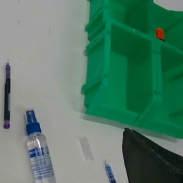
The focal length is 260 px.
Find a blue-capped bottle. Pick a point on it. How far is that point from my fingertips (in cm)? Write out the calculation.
Where the fingertips would meet: at (50, 132), depth ≈ 14.9 cm
Blue-capped bottle: at (39, 154), depth ≈ 40.3 cm
Forward = object depth - fingertip depth = 40.3 - 14.9 = 25.4 cm
Right of the fingertips ≈ -2.8 cm
Down from the fingertips ≈ 6.2 cm
Distance = √(forward² + right² + down²) = √(25.4² + (-2.8)² + 6.2²) = 26.3 cm
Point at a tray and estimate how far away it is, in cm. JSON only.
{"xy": [140, 117], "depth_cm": 49.0}
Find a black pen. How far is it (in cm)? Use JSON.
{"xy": [8, 95], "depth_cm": 42.6}
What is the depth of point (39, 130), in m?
0.415
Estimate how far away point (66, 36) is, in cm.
53.2
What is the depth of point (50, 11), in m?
0.533
